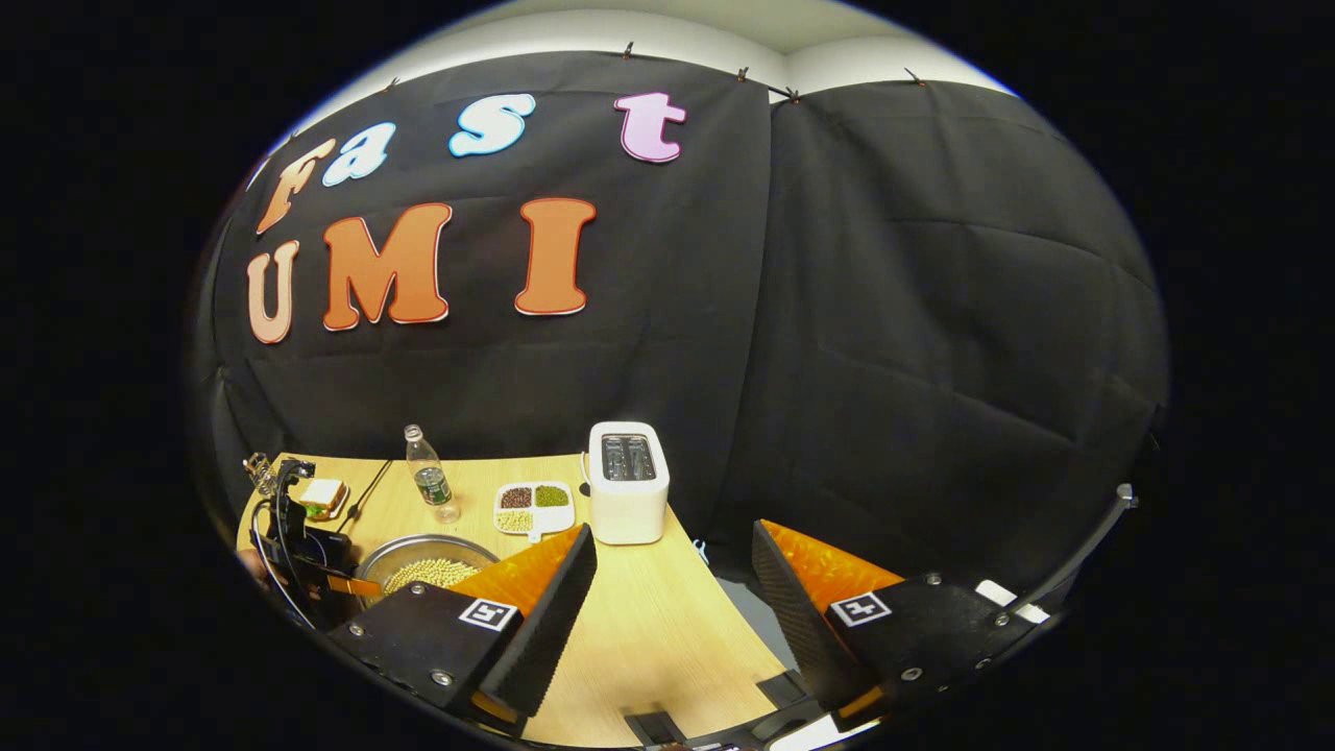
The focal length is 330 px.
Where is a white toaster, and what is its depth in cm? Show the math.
Position in the image: (628, 465)
Edge pixels: (587, 482), (668, 482)
Size in pixels = 668 - 587 = 81 px
Real size ≈ 11.4 cm
Depth = focal length × real size / size in pixels = 330 × 11.4 / 81 = 46.4 cm
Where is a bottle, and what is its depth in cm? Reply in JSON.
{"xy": [423, 462], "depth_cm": 41.0}
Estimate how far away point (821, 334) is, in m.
0.691
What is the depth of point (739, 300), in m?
0.776
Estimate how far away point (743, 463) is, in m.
0.903
